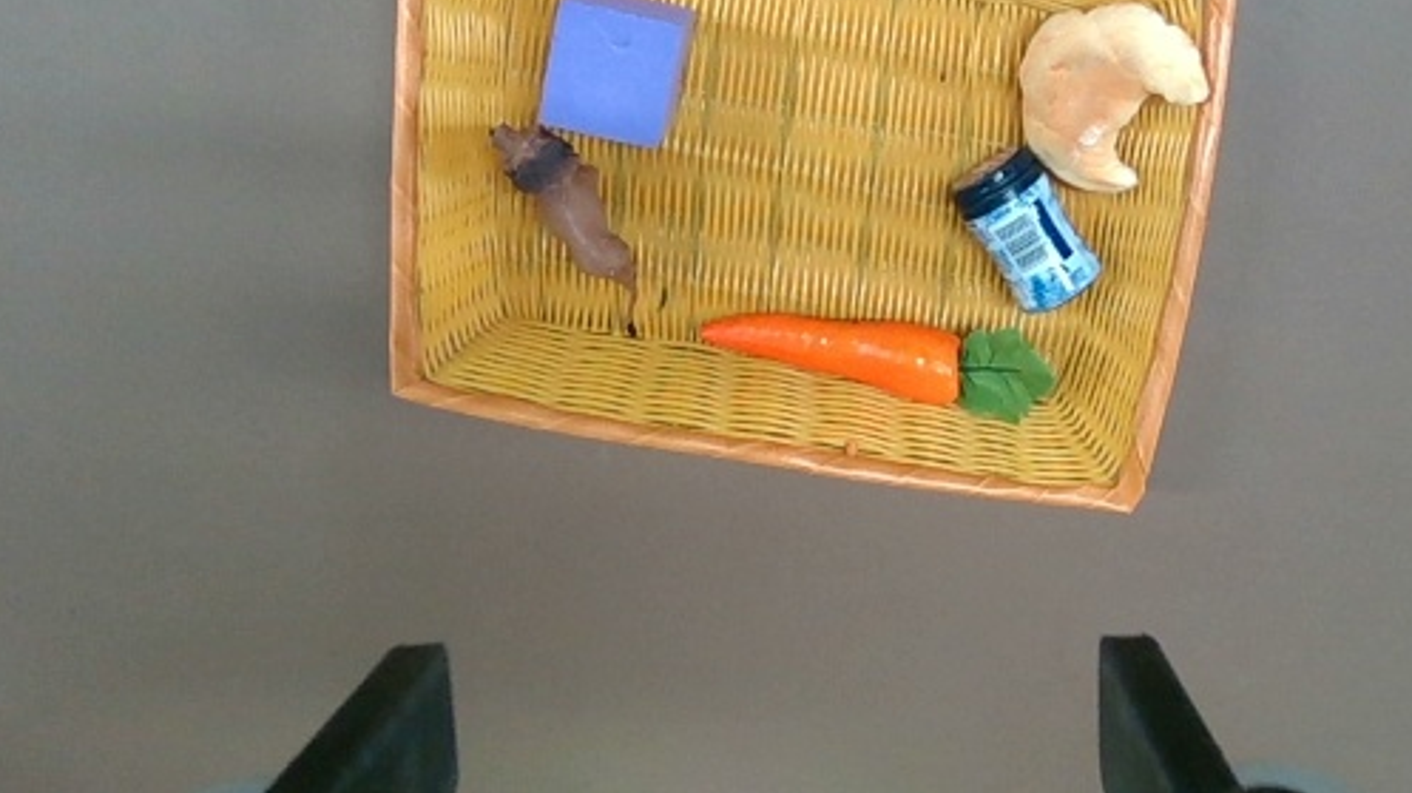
Q: If the column index for the carrot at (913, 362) were accidentally copied from the purple cube at (615, 44), would it be too small or too large, with columns numbered left to right?
(A) too small
(B) too large
A: (A) too small
Q: After rotating the image a quarter turn to the left, would the purple cube at (615, 44) sit below or above the carrot?
(A) below
(B) above
A: (A) below
